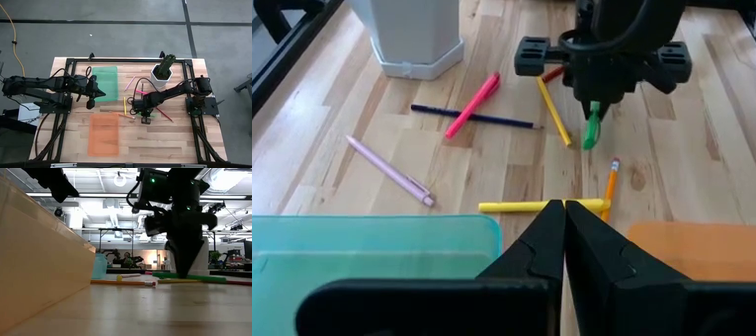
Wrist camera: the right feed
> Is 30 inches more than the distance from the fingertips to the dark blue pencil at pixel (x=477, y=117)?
Yes.
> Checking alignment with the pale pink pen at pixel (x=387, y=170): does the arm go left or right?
Left.
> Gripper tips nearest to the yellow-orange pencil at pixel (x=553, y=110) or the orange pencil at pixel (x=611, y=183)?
The orange pencil.
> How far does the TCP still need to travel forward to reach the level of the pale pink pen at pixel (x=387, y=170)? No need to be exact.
9 inches.
